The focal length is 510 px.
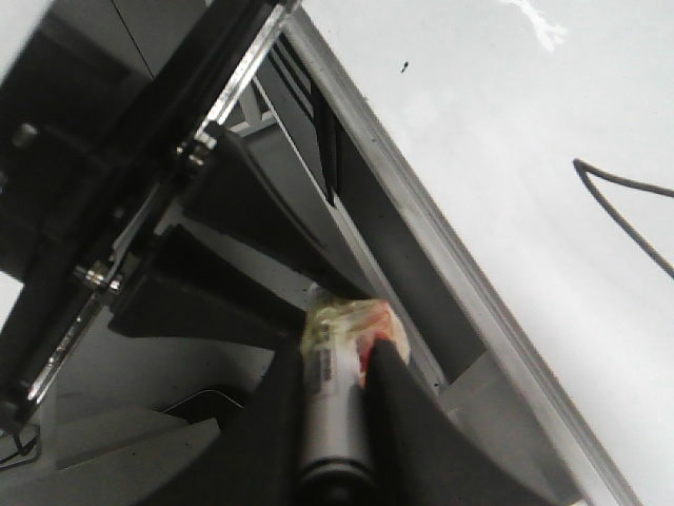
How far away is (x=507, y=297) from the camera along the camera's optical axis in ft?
0.783

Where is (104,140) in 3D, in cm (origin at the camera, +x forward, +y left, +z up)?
(11.7, 5.3, 2.3)

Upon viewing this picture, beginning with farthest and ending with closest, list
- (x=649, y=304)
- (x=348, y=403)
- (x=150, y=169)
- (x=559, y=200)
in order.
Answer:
(x=559, y=200), (x=649, y=304), (x=150, y=169), (x=348, y=403)

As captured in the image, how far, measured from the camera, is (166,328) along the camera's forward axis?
141 mm

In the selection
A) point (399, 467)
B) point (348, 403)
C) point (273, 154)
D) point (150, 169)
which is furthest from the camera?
point (273, 154)

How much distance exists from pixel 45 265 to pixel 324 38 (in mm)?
235

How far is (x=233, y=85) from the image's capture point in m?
0.141

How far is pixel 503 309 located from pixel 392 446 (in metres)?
0.177

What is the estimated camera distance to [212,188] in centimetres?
13.6

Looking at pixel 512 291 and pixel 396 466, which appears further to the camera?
pixel 512 291

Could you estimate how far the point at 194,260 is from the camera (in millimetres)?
142

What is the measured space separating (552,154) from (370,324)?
5.52 inches

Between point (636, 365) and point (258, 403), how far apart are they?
178 mm

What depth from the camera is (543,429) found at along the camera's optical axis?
22.3 centimetres

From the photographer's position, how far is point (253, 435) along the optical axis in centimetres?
7.5

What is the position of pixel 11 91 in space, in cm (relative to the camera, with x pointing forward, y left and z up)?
(11.3, 7.2, 3.3)

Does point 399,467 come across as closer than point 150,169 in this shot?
Yes

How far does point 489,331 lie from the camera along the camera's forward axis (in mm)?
241

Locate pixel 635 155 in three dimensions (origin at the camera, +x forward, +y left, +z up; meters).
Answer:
(0.202, -0.114, 0.034)

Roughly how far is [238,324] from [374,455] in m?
0.073

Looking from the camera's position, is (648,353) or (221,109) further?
(648,353)

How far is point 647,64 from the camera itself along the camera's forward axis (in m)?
0.197

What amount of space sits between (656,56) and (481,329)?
131 mm
